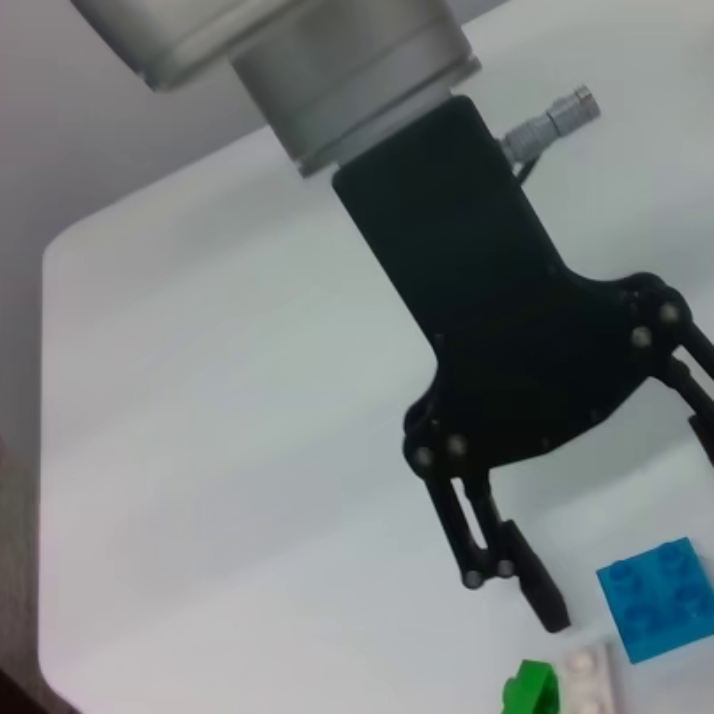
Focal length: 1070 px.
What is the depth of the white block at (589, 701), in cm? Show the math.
True span ≈ 1.6 cm
Endpoints: (561, 707), (616, 697)
Span in the image = √((616 - 561)² + (707 - 697)²) = 56 px
Distance = focal length × true span / span in the image = 1070 × 1.6 / 56 = 30.6 cm
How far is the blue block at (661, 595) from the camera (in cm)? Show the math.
True span ≈ 3.1 cm
Endpoints: (645, 552), (680, 646)
Span in the image = √((680 - 645)² + (646 - 552)²) = 100 px
Distance = focal length × true span / span in the image = 1070 × 3.1 / 100 = 33.2 cm
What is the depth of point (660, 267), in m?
0.460
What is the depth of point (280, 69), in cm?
26.5
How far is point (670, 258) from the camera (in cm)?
46.1
